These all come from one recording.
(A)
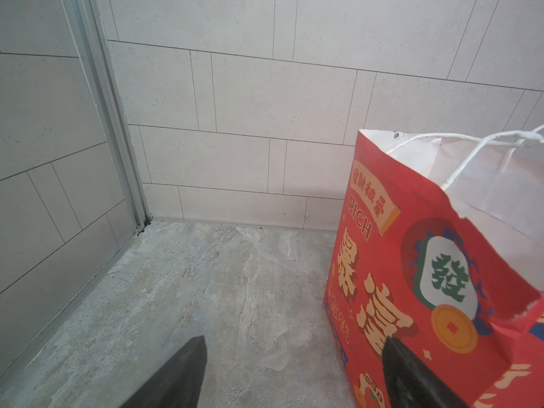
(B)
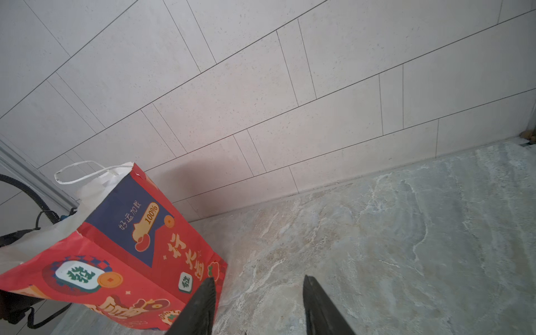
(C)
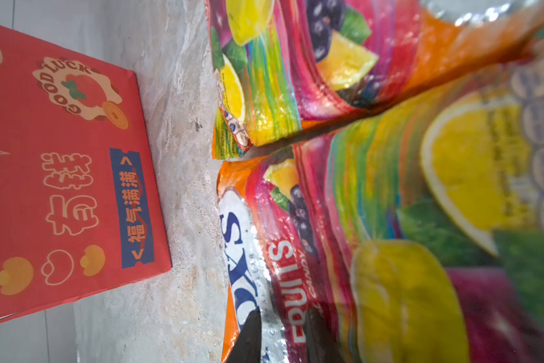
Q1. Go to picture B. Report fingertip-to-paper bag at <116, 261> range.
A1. 8.4in.

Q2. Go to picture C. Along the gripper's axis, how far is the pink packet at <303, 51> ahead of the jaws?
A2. 1.2in.

